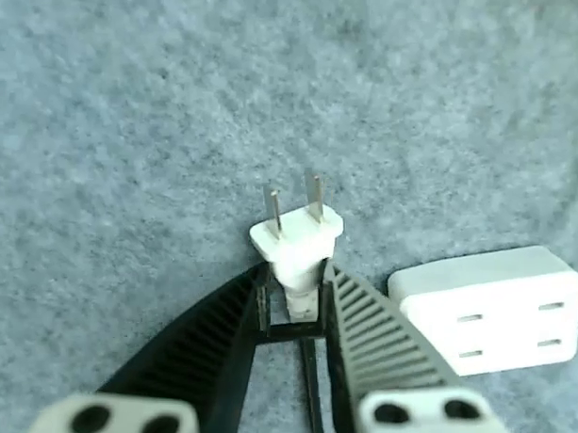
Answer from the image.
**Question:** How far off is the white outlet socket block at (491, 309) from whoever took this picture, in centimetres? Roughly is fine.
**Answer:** 12

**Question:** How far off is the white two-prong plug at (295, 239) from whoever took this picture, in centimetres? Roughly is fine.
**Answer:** 12

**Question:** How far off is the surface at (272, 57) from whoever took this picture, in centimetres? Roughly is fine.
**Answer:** 11

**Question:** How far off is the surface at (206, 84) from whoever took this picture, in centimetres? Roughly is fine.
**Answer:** 11

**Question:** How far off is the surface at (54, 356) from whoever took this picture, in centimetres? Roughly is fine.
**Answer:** 15

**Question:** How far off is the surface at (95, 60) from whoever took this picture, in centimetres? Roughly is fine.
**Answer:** 11

